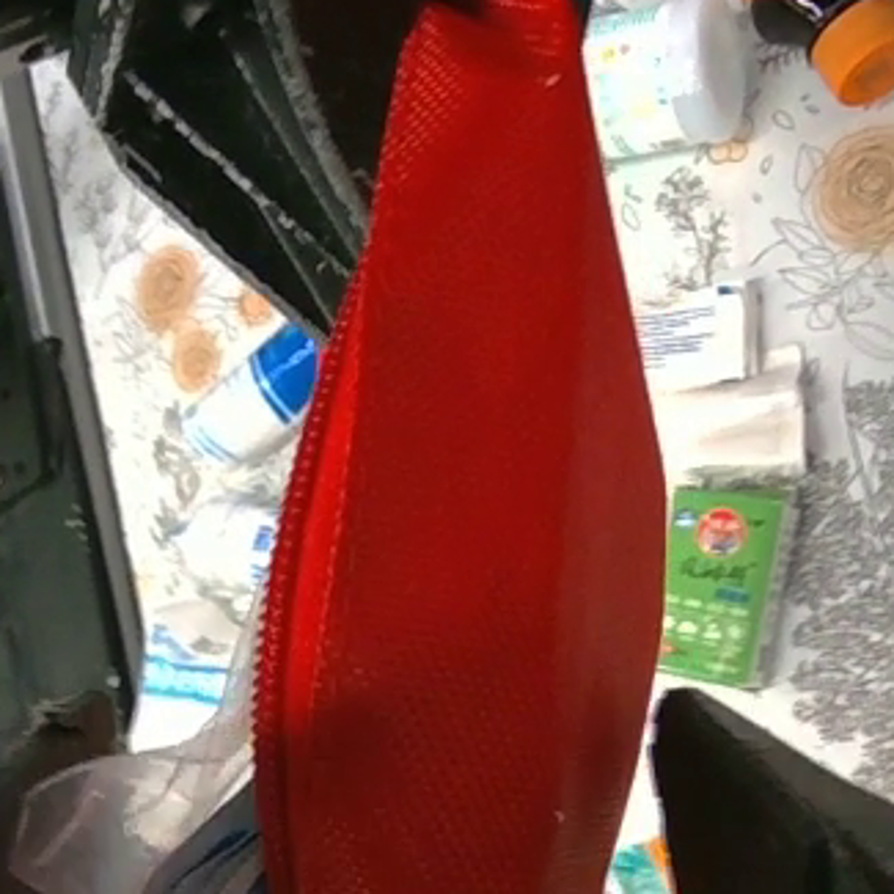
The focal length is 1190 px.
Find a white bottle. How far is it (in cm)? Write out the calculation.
Position in the image: (667, 56)
Edge pixels: (659, 7), (683, 145)
Size in the image = sqrt((683 - 659)^2 + (145 - 7)^2) = 140 px
True size ≈ 4.2 cm
Distance = focal length * true size / size in the image = 1190 * 4.2 / 140 = 35.7 cm
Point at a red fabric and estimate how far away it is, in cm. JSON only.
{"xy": [463, 598], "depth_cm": 11.4}
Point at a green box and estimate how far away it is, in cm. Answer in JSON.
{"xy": [724, 557], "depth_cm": 36.7}
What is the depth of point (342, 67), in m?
0.131
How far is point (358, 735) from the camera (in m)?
0.110
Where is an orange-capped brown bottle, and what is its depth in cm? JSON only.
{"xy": [829, 15], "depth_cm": 34.5}
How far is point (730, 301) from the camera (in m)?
0.378
